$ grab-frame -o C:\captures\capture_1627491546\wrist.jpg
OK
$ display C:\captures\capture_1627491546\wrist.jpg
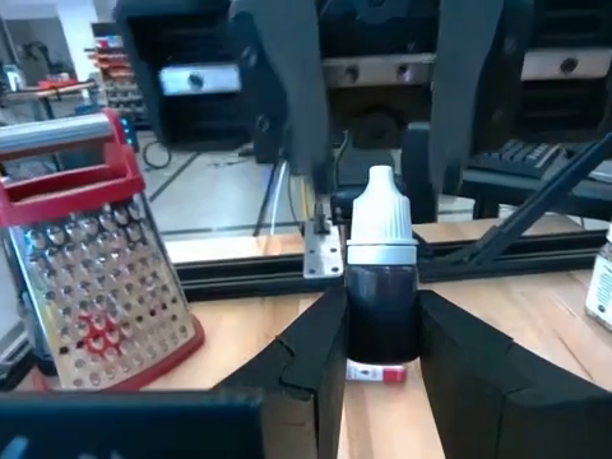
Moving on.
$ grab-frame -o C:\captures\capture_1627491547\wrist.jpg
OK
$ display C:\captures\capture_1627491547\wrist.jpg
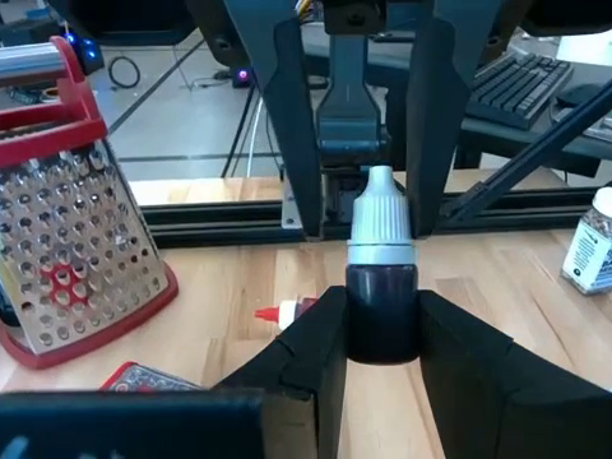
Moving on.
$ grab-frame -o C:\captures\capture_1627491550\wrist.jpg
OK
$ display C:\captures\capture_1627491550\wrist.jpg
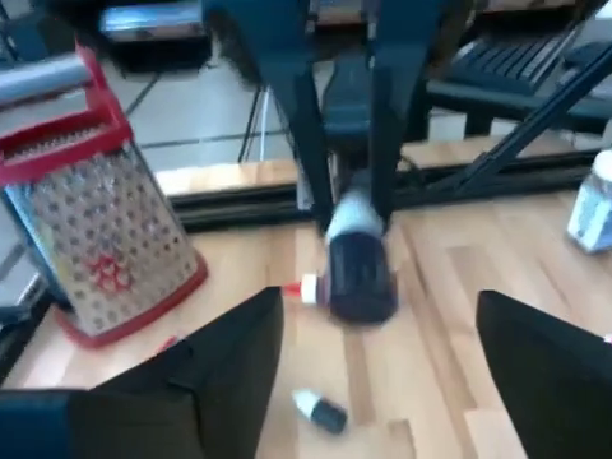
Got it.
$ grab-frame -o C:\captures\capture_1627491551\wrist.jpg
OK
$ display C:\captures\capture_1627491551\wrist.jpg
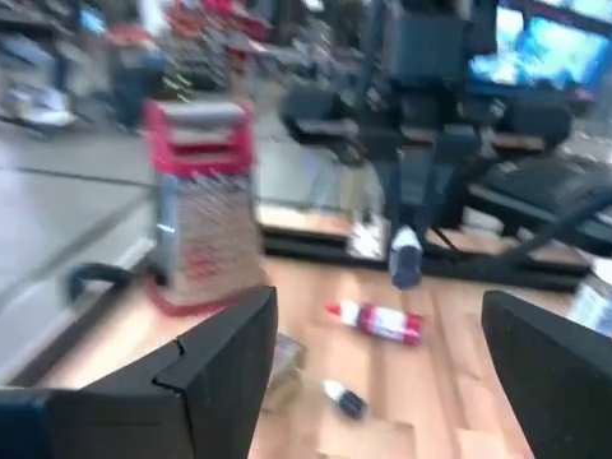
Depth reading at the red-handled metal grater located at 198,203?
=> 48.4 centimetres
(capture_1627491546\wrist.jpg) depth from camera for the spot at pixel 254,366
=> 6.6 centimetres
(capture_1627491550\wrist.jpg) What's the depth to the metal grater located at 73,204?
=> 36.2 centimetres
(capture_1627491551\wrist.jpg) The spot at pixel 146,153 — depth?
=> 368.1 centimetres
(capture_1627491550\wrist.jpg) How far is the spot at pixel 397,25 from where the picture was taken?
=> 12.2 centimetres
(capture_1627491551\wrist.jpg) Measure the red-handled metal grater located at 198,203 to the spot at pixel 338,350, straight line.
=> 23.4 centimetres
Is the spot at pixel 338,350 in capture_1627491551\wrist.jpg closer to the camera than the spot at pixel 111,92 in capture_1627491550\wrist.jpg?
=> no
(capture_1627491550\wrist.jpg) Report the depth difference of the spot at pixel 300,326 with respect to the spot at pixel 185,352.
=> 33.5 centimetres
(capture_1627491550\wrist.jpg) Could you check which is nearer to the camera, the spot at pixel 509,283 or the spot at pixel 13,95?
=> the spot at pixel 13,95
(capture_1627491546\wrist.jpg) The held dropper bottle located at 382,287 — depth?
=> 9.5 centimetres
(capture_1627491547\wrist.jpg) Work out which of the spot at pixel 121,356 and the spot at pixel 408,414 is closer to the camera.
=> the spot at pixel 408,414
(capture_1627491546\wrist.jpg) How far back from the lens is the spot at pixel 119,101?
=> 489.1 centimetres
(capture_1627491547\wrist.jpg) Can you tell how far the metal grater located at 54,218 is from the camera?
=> 33.9 centimetres
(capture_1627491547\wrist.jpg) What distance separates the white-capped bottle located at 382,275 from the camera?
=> 9.6 centimetres
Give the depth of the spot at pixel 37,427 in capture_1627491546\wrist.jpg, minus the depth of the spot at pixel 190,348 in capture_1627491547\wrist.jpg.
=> -34.6 centimetres
